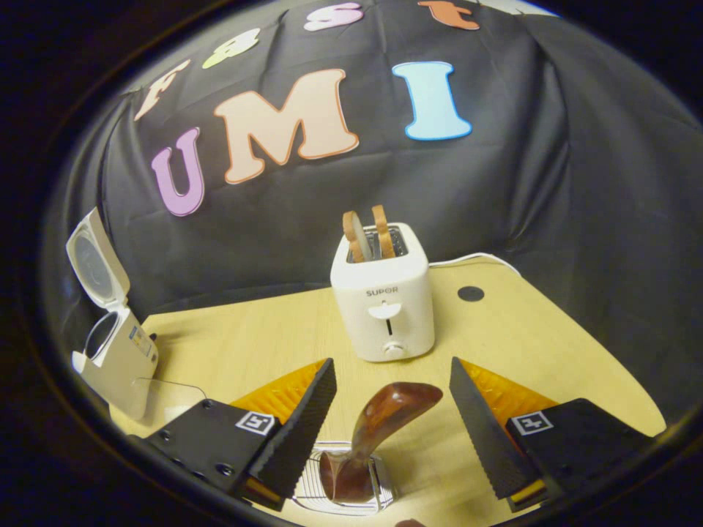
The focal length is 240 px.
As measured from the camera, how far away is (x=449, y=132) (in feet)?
1.55

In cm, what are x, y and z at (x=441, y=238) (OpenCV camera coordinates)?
(23.5, -7.7, 58.7)

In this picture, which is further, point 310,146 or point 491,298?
point 310,146

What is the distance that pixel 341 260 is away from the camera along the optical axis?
314 millimetres

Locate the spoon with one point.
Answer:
(369, 439)

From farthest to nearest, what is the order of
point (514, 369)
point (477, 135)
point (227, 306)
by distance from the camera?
1. point (227, 306)
2. point (477, 135)
3. point (514, 369)

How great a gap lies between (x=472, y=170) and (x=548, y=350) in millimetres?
494

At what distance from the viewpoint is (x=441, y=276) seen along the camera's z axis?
496 mm

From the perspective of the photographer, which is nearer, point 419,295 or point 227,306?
point 419,295

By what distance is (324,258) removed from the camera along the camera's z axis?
670 millimetres

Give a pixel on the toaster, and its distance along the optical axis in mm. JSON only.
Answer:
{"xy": [384, 300], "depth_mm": 258}

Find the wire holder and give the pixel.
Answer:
(381, 484)

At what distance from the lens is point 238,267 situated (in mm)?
707

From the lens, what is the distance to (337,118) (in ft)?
1.65

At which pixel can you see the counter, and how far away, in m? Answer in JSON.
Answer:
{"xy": [537, 351], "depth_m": 0.245}

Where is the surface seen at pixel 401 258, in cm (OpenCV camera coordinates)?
(6.0, -0.8, 28.2)

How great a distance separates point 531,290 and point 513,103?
0.57 m

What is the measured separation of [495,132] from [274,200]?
62.1cm

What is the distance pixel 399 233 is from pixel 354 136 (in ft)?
1.12

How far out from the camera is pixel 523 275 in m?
0.59

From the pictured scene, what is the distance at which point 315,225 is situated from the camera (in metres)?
0.63
